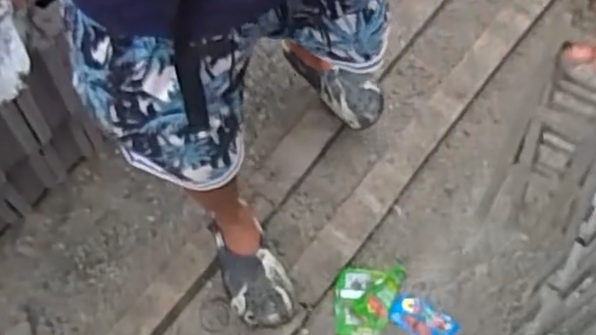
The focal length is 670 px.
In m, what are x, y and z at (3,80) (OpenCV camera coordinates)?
(-0.361, -0.106, 0.824)

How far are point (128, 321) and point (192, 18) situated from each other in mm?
763

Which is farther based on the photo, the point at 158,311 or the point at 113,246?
the point at 113,246

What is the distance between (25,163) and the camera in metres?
1.196

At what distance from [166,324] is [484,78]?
871 millimetres

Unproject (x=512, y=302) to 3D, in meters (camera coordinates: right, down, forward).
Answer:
(0.417, 0.262, 1.297)

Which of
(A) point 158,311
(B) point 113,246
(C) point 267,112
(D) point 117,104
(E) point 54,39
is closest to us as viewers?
(D) point 117,104

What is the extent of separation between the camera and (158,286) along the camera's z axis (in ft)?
4.120

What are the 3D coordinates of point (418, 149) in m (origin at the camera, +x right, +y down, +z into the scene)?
(0.254, -0.038, 1.409)

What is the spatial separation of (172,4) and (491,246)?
3.237 feet

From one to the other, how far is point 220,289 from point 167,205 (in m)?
0.221

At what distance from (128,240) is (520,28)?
1016mm

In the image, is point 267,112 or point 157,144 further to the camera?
point 267,112

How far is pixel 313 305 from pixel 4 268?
24.31 inches

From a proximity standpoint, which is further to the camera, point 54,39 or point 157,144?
point 54,39

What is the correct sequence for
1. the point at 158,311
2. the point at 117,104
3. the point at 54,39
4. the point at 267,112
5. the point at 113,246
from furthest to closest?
the point at 267,112 → the point at 113,246 → the point at 158,311 → the point at 54,39 → the point at 117,104

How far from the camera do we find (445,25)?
1621 millimetres

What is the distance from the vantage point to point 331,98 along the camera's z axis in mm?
1349

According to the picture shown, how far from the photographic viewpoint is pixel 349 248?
130.3cm

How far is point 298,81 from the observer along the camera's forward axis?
154.0 cm

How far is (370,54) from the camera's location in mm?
886

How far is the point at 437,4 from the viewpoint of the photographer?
1.599 meters

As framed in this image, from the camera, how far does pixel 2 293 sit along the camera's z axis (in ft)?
4.248
